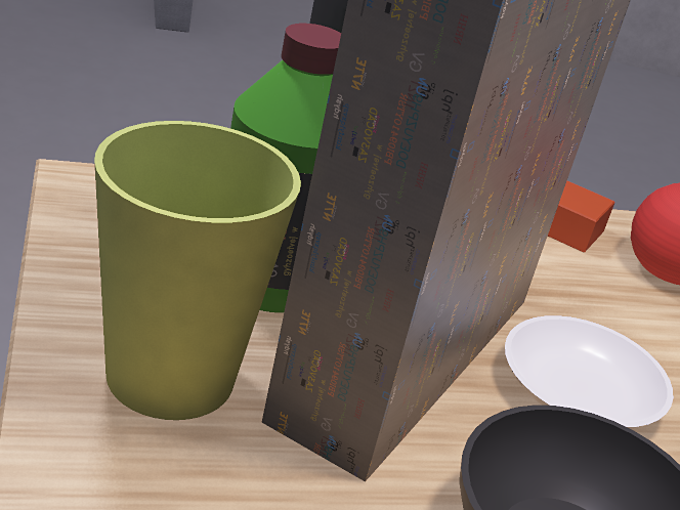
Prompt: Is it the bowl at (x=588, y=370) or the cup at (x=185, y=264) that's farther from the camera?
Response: The bowl.

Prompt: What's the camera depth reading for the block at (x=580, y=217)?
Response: 645 mm.

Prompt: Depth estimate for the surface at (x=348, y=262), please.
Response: 404 mm.

